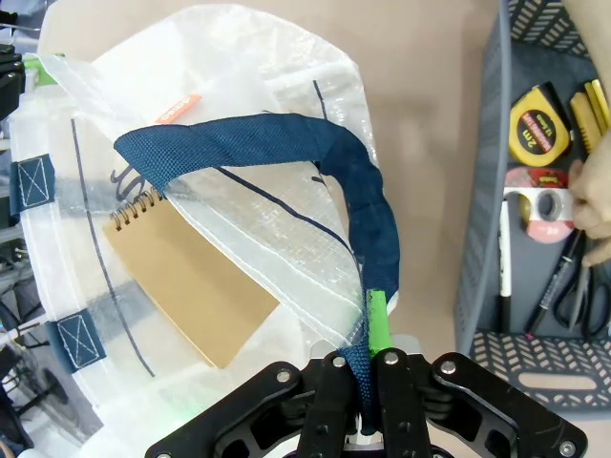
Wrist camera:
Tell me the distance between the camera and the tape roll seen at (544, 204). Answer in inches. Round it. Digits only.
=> 10
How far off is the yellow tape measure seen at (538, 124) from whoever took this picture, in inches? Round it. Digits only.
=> 10
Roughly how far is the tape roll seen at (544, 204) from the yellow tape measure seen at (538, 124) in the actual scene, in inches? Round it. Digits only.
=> 3
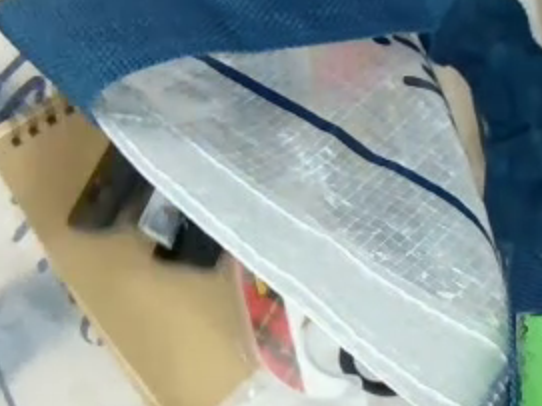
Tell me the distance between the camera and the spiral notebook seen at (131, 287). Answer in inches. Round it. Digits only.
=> 11
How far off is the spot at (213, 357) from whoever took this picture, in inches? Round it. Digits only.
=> 11
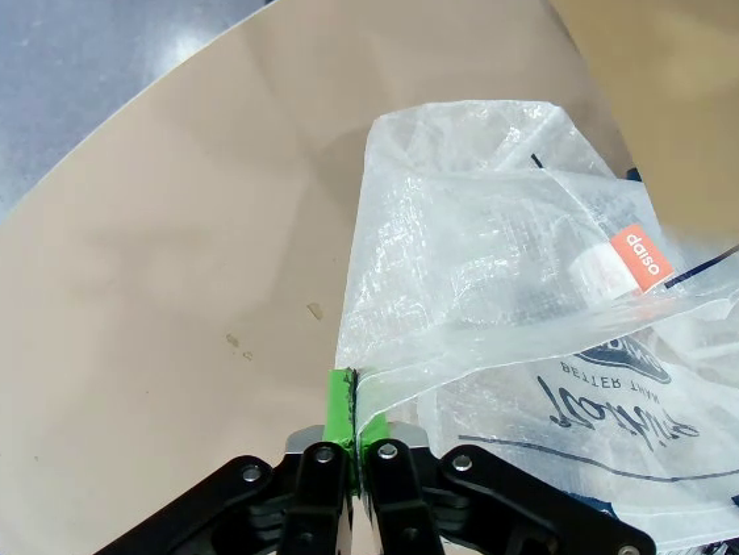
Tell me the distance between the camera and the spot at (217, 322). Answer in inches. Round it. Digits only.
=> 12
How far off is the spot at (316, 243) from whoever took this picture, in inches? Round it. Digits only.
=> 12
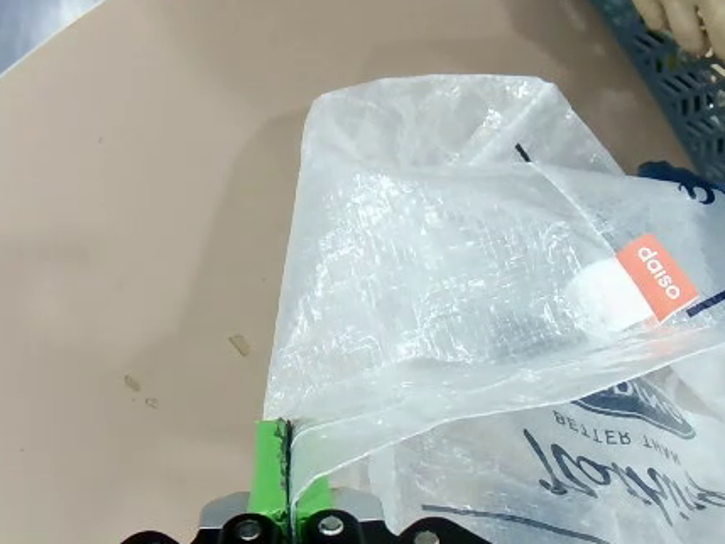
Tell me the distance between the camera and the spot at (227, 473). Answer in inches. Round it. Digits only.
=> 12
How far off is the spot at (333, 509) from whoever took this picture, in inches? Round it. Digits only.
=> 4
